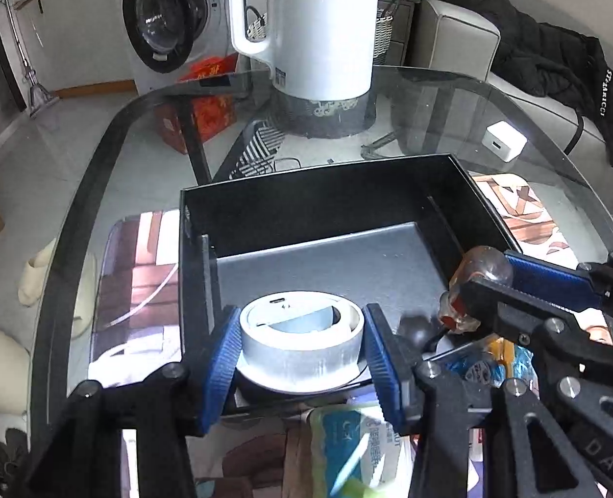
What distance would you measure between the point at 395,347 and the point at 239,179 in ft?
0.39

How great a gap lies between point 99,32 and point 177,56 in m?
0.74

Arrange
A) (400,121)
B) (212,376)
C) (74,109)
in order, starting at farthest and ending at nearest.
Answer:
(74,109) > (400,121) > (212,376)

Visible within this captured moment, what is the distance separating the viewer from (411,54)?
936 millimetres

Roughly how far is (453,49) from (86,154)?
4.684 feet

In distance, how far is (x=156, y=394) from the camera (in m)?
0.07

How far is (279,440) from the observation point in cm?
14.8

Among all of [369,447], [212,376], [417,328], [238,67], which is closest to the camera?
[212,376]

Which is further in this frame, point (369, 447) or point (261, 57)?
point (261, 57)

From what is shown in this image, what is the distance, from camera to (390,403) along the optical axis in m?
0.08

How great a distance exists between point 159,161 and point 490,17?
3.390 ft

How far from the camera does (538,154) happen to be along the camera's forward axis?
1.060ft

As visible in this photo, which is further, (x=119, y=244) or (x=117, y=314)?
(x=119, y=244)

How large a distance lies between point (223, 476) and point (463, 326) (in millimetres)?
156

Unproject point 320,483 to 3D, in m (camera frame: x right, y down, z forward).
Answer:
(0.008, 0.133, 0.133)

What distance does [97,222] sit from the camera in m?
0.24

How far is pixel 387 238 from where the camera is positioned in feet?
0.73

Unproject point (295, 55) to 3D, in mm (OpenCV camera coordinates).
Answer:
(-13, -241, 319)

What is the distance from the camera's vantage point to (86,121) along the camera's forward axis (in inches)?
46.17

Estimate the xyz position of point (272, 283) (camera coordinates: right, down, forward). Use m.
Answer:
(-0.023, 0.023, 0.201)

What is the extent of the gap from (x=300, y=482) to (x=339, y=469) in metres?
0.03

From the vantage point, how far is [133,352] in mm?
172

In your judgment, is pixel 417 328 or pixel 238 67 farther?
pixel 238 67
